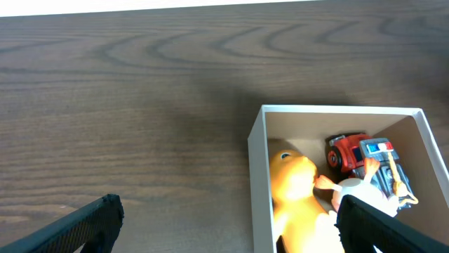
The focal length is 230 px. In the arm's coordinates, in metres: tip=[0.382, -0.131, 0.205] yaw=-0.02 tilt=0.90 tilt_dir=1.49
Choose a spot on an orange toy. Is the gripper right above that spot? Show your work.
Orange toy: pixel (304, 223)
Spot straight below the gripper: (211, 224)
Gap right in the picture ≈ 0.091 m
Gap up in the picture ≈ 0.000 m
Picture right, in the arm's axes = (cos(yaw), sin(yaw)) = (cos(-0.02), sin(-0.02)) = (1.000, -0.020)
Picture up, in the arm's axes = (-sin(yaw), cos(yaw)) = (0.020, 1.000)
Move = gap right × picture right + gap up × picture up = 0.091 × (1.000, -0.020) + 0.000 × (0.020, 1.000) = (0.091, -0.002) m
Goal = tip + move = (0.382, -0.131) + (0.091, -0.002) = (0.473, -0.133) m
Length of the move = √(0.091² + (-0.002)²) = 0.091 m
Lined up (within 0.02 m)? 0.091 ≥ 0.02, so no
